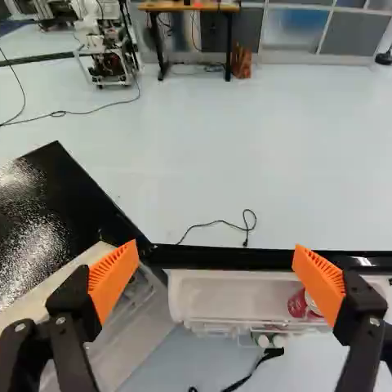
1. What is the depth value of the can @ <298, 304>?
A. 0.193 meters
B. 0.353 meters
B
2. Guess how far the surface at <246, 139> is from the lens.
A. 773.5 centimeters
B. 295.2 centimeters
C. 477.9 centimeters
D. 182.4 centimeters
D
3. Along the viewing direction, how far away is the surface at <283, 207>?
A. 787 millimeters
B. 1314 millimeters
B
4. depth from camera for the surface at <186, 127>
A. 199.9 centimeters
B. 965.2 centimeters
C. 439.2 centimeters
A
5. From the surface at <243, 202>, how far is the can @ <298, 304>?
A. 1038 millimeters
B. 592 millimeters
A
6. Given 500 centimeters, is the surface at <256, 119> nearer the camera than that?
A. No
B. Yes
B
